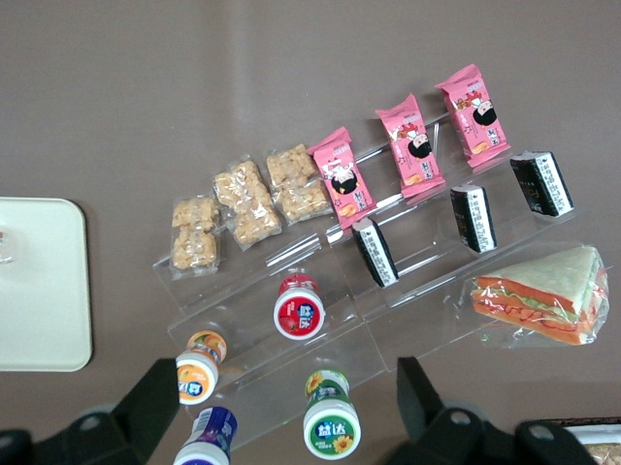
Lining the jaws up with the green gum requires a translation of 3 cm to the right and 15 cm down.
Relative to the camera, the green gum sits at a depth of 35 cm.
